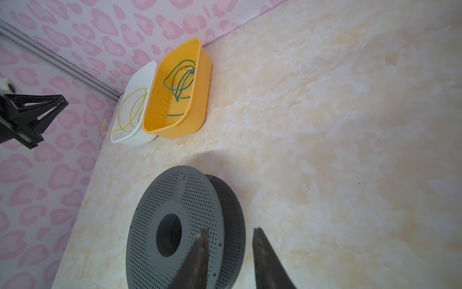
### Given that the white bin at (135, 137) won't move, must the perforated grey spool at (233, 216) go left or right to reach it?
left

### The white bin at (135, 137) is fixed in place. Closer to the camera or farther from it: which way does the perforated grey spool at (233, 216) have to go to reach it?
farther

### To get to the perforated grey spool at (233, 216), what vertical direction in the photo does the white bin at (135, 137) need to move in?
down

